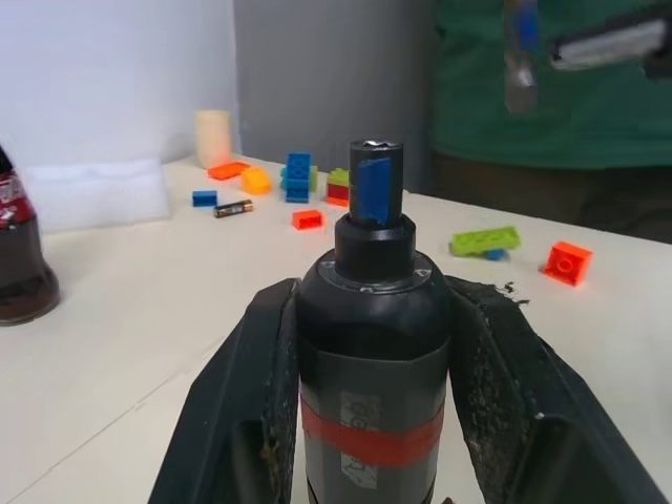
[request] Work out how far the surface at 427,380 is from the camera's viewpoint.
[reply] I'd estimate 8.1 centimeters.
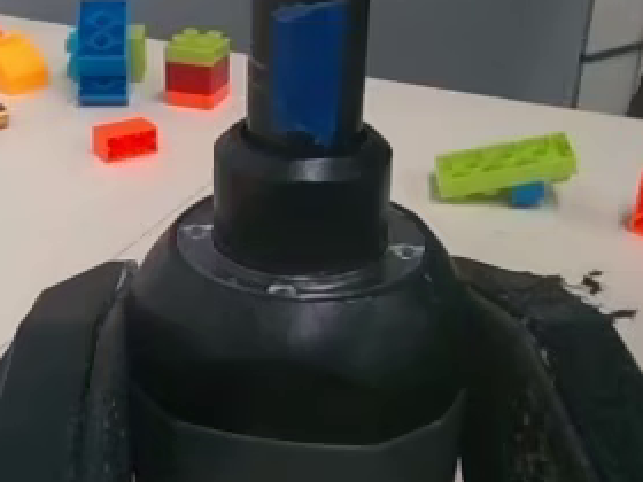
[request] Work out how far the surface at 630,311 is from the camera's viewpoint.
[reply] I'd estimate 37.3 centimeters.
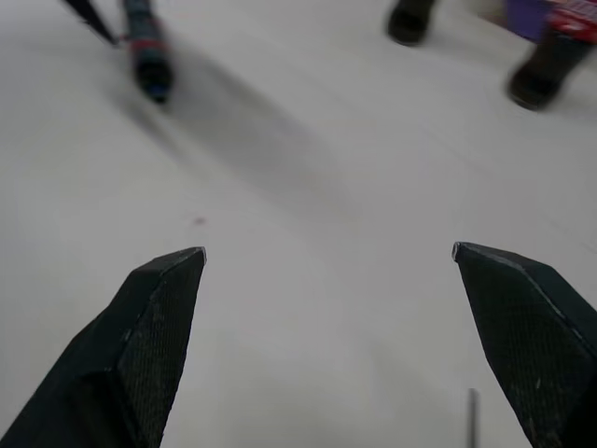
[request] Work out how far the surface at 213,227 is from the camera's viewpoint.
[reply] I'd estimate 24.8 centimeters.
